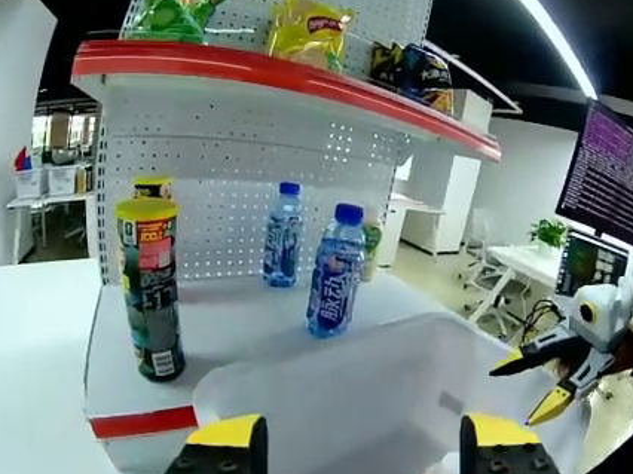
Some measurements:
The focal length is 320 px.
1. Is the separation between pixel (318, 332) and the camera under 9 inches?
No.
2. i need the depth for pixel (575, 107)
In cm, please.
That's 317.2 centimeters.
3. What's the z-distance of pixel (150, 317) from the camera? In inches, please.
About 11.5 inches.
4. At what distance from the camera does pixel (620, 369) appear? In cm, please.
It's roughly 22.8 centimeters from the lens.
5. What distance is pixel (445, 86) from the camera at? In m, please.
Pixel (445, 86) sits about 0.534 meters away.
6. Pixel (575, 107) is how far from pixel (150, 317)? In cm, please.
Roughly 530.9 centimeters in a straight line.
